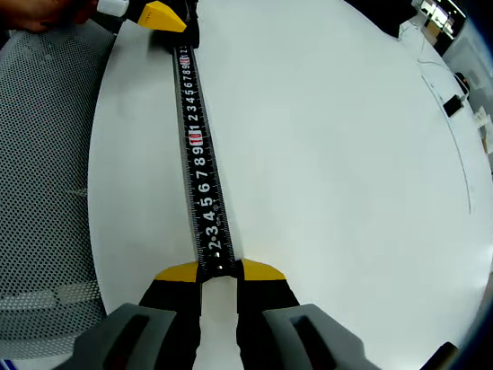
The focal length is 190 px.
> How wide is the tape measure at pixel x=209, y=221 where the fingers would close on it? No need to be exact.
around 0.02 meters
